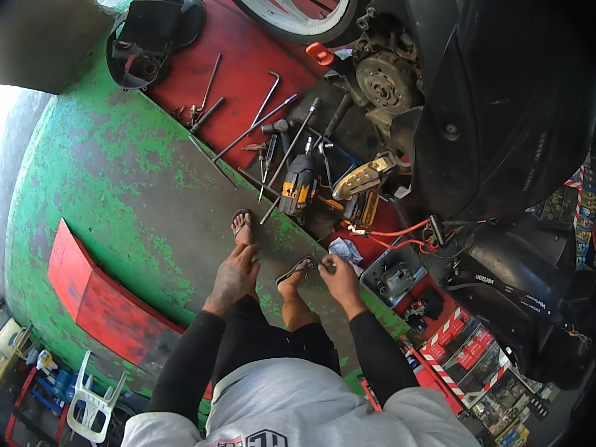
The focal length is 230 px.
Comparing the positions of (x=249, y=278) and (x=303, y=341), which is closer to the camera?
(x=249, y=278)

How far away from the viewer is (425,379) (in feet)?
4.162

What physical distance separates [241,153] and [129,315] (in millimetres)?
1145

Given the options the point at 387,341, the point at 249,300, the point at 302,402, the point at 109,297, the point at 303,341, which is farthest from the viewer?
the point at 109,297

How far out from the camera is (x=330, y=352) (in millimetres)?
590

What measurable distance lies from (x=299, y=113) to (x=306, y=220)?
0.318m

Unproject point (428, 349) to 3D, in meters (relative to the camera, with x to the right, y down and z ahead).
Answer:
(1.153, 1.084, 1.529)

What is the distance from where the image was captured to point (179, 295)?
1191mm

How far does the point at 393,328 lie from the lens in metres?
1.718

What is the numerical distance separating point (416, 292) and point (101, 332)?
1.836 meters

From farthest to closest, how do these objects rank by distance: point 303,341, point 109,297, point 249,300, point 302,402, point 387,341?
point 109,297
point 249,300
point 303,341
point 387,341
point 302,402

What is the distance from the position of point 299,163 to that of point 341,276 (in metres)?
0.292

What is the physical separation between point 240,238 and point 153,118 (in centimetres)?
78.0

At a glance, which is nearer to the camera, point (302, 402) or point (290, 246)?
point (302, 402)

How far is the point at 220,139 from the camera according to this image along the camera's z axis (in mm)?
564

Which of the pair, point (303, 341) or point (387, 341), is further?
point (303, 341)

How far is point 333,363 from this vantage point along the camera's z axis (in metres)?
0.523

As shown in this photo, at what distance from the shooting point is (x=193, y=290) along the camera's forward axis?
1.193 m

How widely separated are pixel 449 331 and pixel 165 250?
2.202 metres

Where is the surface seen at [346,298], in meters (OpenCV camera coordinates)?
(0.115, 0.176, 0.511)

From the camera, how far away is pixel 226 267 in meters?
0.478

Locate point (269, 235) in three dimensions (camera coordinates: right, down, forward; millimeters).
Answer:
(-151, 64, 1219)

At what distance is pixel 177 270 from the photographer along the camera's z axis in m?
1.140
